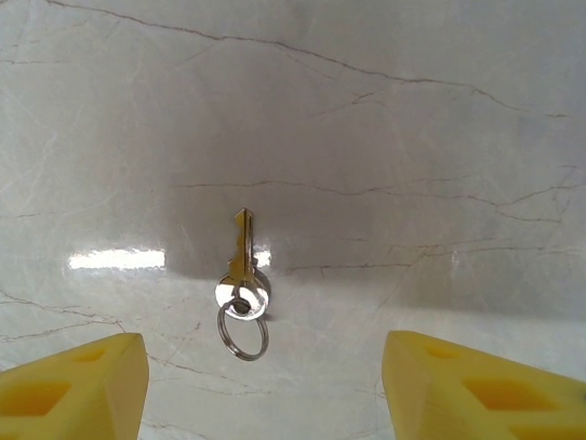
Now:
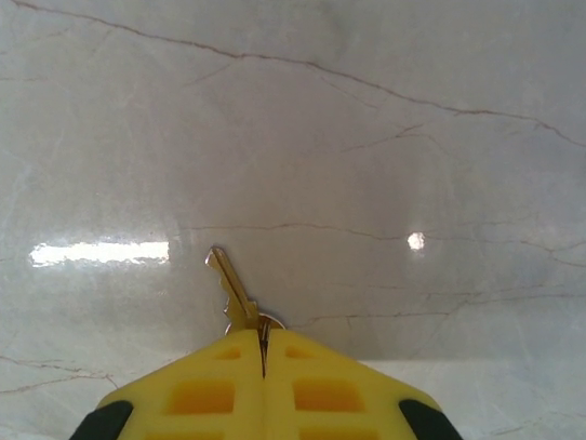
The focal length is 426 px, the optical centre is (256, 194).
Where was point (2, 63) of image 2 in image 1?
[36, 49]
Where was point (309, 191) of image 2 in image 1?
[282, 152]
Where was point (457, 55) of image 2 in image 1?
[399, 32]
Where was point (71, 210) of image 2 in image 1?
[88, 171]
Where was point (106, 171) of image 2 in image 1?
[116, 137]
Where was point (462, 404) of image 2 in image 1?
hidden
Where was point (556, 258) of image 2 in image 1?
[502, 213]
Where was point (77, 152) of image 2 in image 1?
[93, 121]
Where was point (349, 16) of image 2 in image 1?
[307, 3]
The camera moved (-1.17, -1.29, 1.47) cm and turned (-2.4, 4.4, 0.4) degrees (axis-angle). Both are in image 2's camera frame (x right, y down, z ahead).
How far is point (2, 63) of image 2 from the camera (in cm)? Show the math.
Same point in image 1: (36, 49)
Lens distortion: small
Corrected for the turn = (36, 49) rotated by (2.4, -4.4, -0.4) degrees = (-12, 23)
Parallax in y = 23 − 63 = -40 px
Pixels from centre = 23 − 194 = -171 px
Depth = (focal length × move down − pixels from centre × move ahead) / parallax = (426 × (-1.29) − (-171) × 1.47) / (-40) = (-549.54 − (-251.37)) / (-40) = -298.17 / (-40) = 7.5 cm
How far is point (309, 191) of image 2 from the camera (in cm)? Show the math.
Same point in image 1: (282, 152)
Lens distortion: small
Corrected for the turn = (282, 152) rotated by (2.4, -4.4, -0.4) degrees = (249, 134)
Parallax in x = 249 − 309 = -60 px
Pixels from centre = 249 − 256 = -7 px
Depth = (focal length × move right − pixels from centre × move ahead) / parallax = (426 × (-1.17) − (-7) × 1.47) / (-60) = (-498.42 − (-10.29)) / (-60) = -488.13 / (-60) = 8.1 cm
